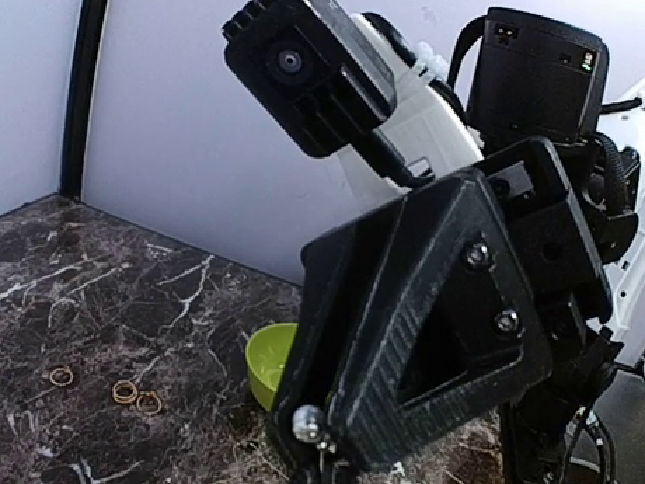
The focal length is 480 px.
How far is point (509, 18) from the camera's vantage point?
0.600 ft

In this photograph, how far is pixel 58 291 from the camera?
0.49 m

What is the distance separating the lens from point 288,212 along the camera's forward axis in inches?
27.47

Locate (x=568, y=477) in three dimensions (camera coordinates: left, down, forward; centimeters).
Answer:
(-25.3, 24.2, 41.0)

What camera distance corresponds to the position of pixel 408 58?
150 mm

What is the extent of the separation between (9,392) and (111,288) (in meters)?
0.20

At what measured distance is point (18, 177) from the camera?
639 mm

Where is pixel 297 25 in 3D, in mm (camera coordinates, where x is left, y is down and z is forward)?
(7, -62, 129)

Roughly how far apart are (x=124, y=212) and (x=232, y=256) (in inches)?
8.32

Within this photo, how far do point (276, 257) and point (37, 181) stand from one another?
0.41 meters

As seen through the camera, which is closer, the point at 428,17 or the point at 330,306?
the point at 330,306

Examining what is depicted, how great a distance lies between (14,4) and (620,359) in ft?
3.39

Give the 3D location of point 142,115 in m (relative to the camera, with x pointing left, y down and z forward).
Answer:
(0.284, -0.198, 0.705)

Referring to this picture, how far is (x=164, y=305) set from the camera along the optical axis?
1.736ft

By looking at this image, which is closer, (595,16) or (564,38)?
(564,38)

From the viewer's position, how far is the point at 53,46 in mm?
611

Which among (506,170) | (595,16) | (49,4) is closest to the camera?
(506,170)

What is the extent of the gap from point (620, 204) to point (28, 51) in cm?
71.7

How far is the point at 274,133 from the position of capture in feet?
2.17

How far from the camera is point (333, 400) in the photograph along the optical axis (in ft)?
0.31

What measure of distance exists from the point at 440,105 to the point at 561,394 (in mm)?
393

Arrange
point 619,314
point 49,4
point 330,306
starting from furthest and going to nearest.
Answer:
point 49,4, point 619,314, point 330,306

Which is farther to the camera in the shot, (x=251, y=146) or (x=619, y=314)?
(x=251, y=146)
